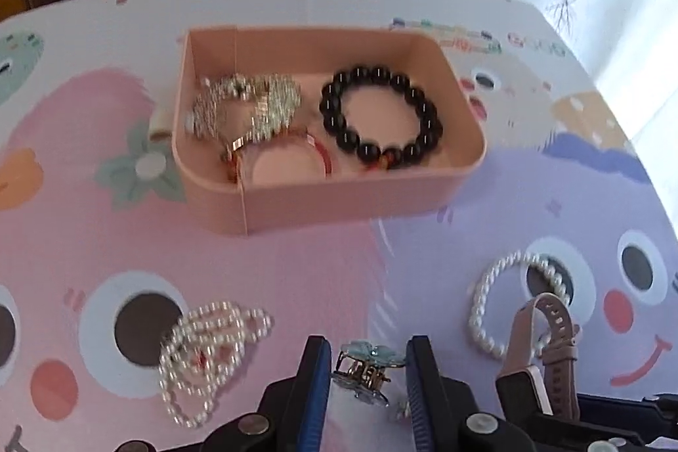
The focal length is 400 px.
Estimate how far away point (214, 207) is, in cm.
19.4
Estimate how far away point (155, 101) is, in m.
0.250
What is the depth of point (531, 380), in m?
0.134
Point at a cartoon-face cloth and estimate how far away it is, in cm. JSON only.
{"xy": [51, 284], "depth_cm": 18.1}
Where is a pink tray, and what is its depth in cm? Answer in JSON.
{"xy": [353, 202], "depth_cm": 22.0}
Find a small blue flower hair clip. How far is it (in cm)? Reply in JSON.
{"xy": [363, 372], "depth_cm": 12.4}
